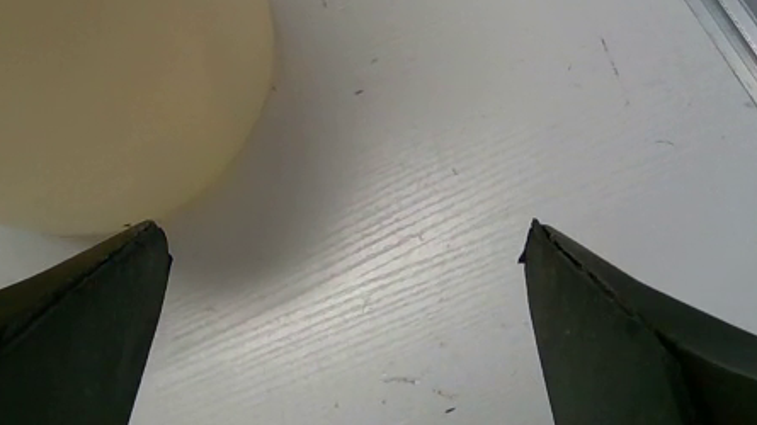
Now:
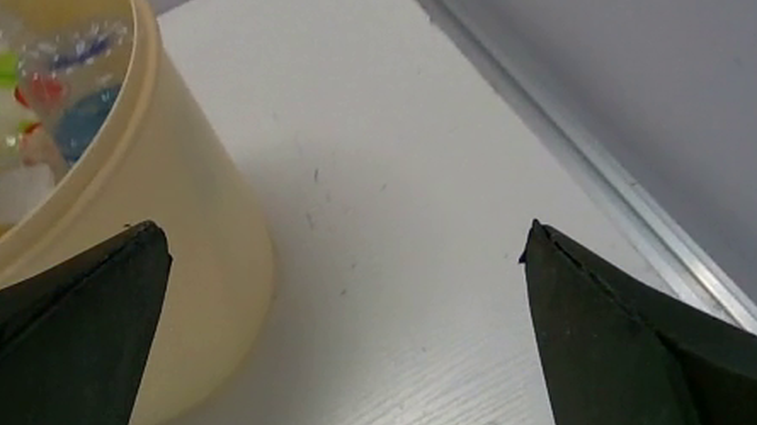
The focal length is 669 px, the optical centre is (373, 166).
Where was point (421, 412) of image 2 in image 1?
[444, 246]
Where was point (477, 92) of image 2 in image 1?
out of view
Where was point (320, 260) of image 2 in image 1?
[332, 48]
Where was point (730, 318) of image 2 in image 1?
out of view
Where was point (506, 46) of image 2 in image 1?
out of view
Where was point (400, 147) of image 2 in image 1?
out of view
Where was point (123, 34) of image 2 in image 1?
out of view
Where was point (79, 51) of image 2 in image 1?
out of view
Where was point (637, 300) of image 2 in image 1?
on the gripper
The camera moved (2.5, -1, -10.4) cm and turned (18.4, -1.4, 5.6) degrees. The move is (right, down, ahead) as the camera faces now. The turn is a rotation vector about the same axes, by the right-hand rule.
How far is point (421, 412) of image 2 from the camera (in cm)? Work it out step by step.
Match in image 1: (444, 246)
Lens distortion: small
Without the rotation = (444, 246) rotated by (-18.4, 1.4, -5.6) degrees = (488, 472)
Parallax in x = 488 - 421 = 67 px
Pixels from centre = 488 - 373 = 115 px
Depth = (focal length * move right - pixels from centre * move ahead) / parallax = (669 * 2.5 - 115 * (-10.4)) / 67 = (1672.5 - (-1196)) / 67 = 2868.5 / 67 = 42.8 cm
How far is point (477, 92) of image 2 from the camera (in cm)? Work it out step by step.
Match in image 1: out of view, so can't triangulate
Depth ≈ 56.4 cm
